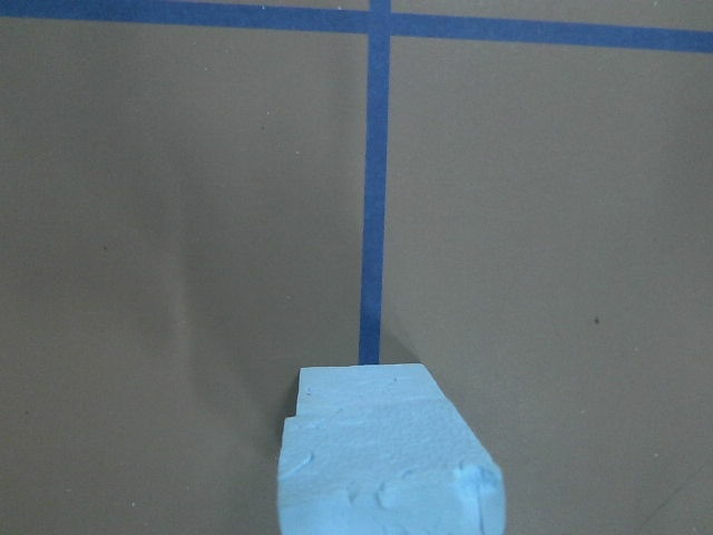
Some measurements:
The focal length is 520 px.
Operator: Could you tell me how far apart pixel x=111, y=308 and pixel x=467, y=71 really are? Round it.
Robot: 19 cm
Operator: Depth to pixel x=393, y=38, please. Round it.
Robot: 23 cm
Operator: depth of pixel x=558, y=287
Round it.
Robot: 25 cm
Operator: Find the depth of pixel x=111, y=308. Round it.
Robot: 23 cm
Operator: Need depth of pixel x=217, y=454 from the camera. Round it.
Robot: 25 cm
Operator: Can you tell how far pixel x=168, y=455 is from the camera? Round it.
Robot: 24 cm
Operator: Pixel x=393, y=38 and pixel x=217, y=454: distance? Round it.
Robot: 21 cm
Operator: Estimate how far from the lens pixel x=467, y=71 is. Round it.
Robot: 24 cm
